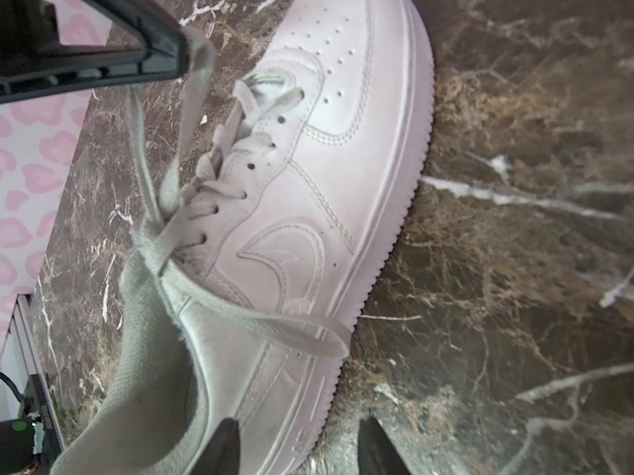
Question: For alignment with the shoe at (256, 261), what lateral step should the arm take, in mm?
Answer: Left: 16 mm

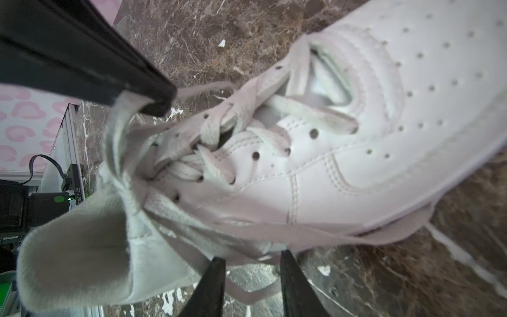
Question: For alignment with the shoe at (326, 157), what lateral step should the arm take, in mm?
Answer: Right: 31 mm

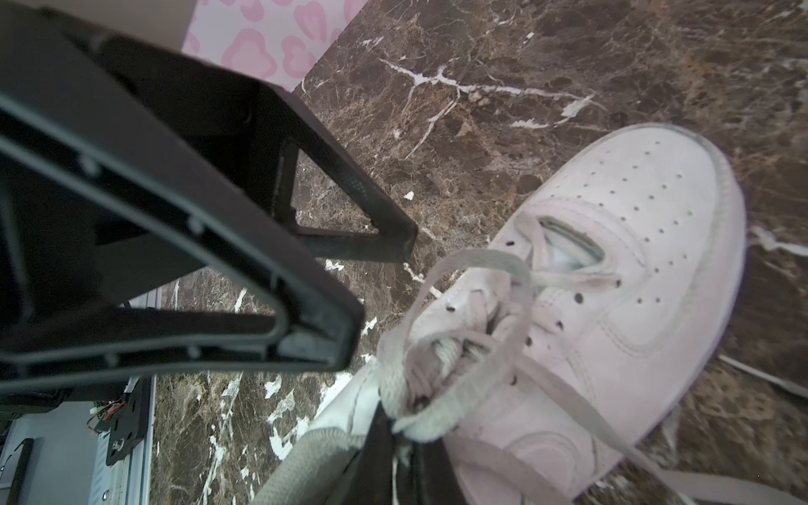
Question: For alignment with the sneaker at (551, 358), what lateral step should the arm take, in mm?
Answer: Right: 55 mm

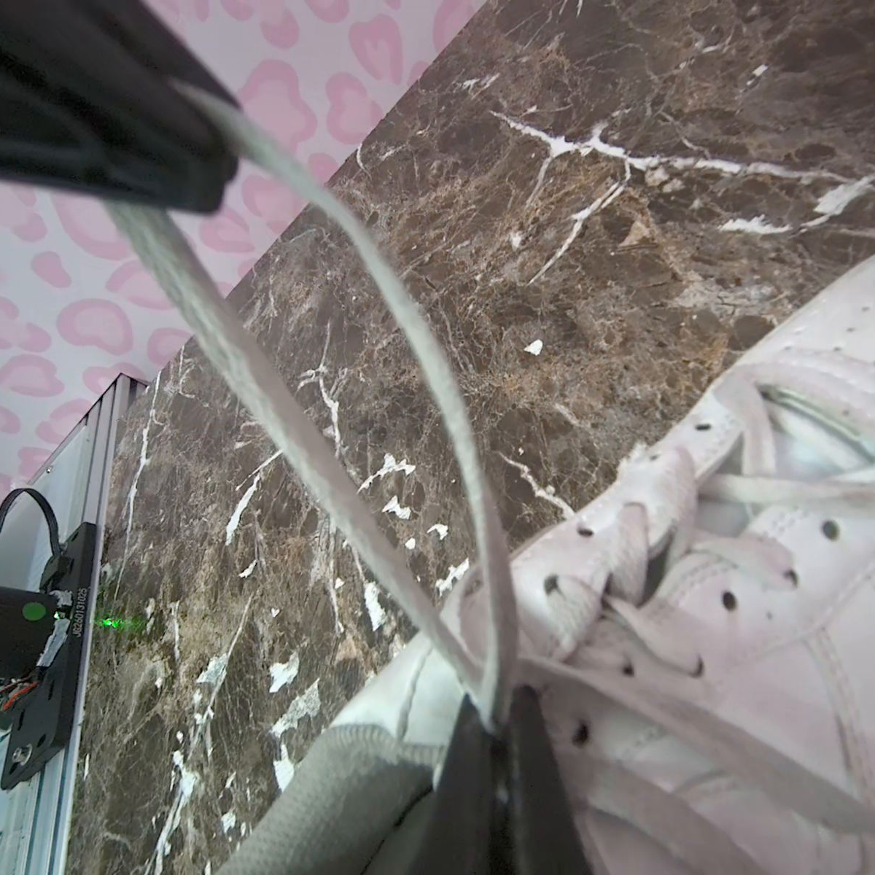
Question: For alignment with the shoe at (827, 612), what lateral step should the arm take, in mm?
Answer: Right: 68 mm

